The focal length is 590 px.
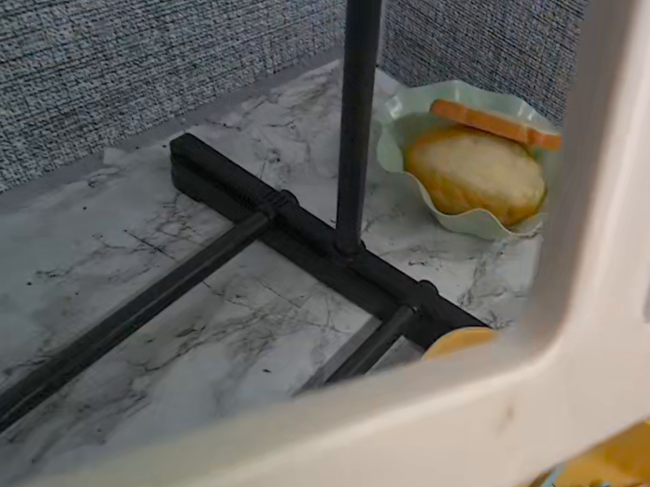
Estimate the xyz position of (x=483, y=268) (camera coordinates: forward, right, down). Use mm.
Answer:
(588, 158, 21)

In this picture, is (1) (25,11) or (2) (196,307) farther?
(1) (25,11)

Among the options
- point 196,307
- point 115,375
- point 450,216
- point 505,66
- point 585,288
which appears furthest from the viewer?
point 505,66

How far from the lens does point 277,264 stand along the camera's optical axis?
1.877 ft

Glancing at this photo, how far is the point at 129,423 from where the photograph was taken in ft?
1.51

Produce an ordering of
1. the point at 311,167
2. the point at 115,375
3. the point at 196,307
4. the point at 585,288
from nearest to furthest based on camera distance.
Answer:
the point at 585,288 < the point at 115,375 < the point at 196,307 < the point at 311,167

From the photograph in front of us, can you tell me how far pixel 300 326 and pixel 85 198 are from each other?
216 millimetres

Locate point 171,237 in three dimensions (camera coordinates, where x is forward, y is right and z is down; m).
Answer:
(0.586, -0.122, 0.001)

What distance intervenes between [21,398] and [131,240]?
0.16m

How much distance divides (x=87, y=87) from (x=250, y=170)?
14.3cm

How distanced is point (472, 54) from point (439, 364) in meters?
0.77

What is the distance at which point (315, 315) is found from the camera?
534 millimetres

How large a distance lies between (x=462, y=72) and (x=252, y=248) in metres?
0.38

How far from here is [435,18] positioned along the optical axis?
790 millimetres

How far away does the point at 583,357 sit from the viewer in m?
0.06

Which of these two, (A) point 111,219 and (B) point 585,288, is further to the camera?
(A) point 111,219

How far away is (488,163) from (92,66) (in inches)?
14.07

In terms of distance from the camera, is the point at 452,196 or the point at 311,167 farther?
the point at 311,167

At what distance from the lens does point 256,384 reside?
48.4 cm

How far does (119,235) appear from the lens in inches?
22.96

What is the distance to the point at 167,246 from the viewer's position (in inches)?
22.77

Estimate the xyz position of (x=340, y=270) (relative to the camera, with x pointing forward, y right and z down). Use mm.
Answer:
(544, 17, 23)

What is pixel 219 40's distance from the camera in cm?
72.5
